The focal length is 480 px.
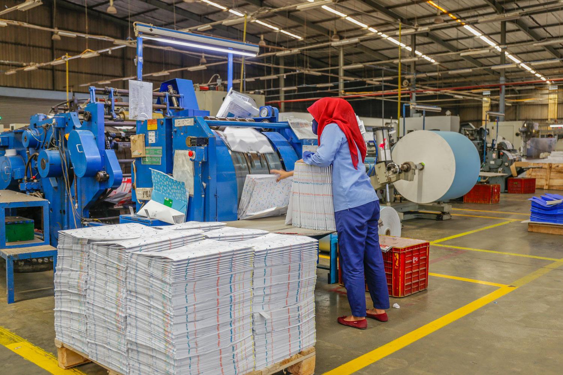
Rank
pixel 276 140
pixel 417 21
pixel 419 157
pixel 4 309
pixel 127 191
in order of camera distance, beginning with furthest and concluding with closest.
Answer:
pixel 417 21 > pixel 419 157 > pixel 127 191 > pixel 276 140 > pixel 4 309

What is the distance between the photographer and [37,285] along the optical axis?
550 cm

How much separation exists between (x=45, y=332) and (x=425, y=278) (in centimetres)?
378

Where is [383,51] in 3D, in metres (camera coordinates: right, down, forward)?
(5.29, -7.05, 24.80)

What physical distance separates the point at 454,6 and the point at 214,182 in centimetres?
1654

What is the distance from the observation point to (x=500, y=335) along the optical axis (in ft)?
13.0

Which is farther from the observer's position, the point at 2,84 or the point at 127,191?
the point at 2,84

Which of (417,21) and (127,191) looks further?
(417,21)

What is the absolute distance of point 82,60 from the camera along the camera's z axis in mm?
23234

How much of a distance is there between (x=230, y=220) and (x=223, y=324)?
6.94 ft

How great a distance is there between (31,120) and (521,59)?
991 inches

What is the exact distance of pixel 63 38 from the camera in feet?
73.7

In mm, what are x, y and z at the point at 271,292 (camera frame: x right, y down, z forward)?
(-58, 639, 2914)

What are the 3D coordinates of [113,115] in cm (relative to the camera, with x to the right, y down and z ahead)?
(-219, -94, 628)

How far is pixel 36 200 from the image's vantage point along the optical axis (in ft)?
17.2

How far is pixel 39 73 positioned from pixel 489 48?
1908 cm

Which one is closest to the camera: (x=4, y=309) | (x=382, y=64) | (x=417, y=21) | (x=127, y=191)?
(x=4, y=309)

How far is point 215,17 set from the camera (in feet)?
71.4

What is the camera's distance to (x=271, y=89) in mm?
20703

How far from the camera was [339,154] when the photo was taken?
3895 mm

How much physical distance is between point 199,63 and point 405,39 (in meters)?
11.1

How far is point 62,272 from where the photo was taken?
3.24 m
